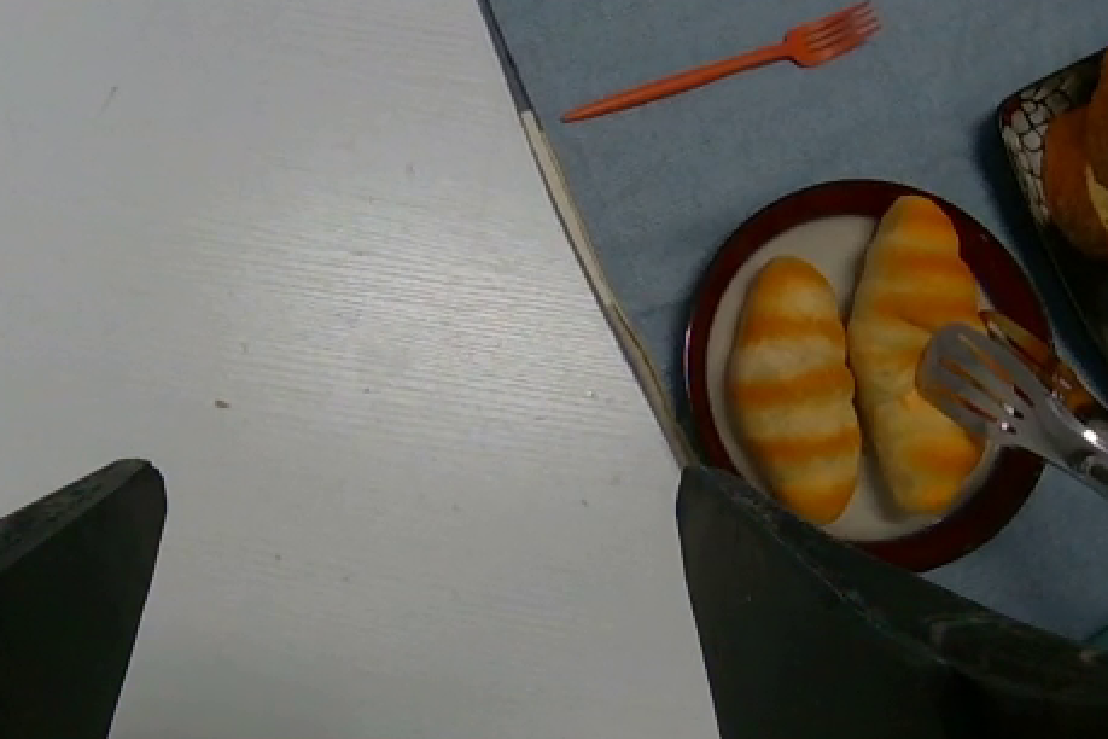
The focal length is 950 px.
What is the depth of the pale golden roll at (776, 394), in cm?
44.8
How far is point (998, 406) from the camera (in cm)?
42.0
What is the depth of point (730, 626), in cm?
12.5
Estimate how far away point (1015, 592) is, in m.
0.496
